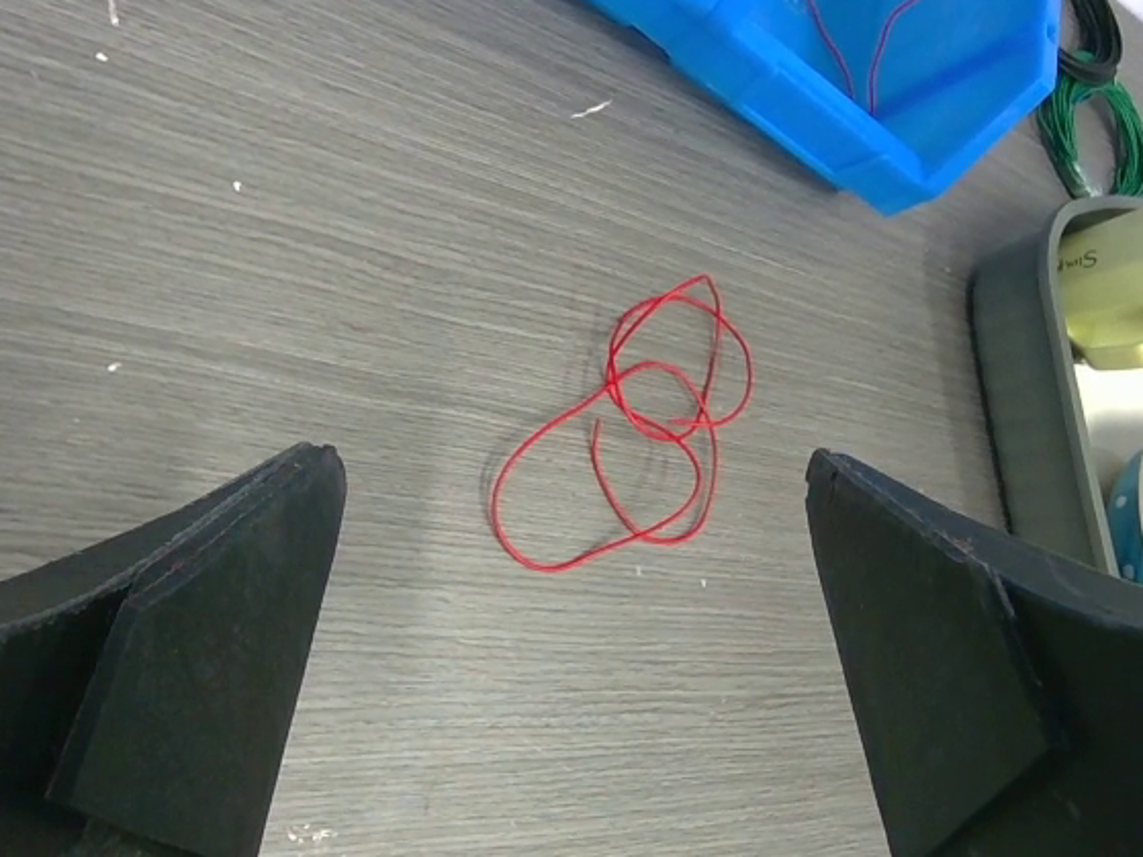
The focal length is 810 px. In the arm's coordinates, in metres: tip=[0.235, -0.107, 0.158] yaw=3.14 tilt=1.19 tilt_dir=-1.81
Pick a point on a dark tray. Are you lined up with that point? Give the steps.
Dark tray: at (1052, 498)
Spot straight below the gripper: (349, 516)
Offset right in the image ~ 0.368 m
Offset up in the image ~ 0.021 m
Image right, in the arm's axes = (cos(yaw), sin(yaw)) = (cos(3.14), sin(3.14)) = (-1.000, 0.002)
Image up, in the arm's axes = (-sin(yaw), cos(yaw)) = (-0.002, -1.000)
Move = offset right * image right + offset up * image up = 0.368 * (-1.000, 0.002) + 0.021 * (-0.002, -1.000) = (-0.368, -0.020) m
Target = tip + move = (0.235, -0.107) + (-0.368, -0.020) = (-0.133, -0.127) m
Distance to move = sqrt((-0.368)**2 + (-0.020)**2) = 0.369 m
Lined up (within 0.02 m)? 0.369 >= 0.02, so no
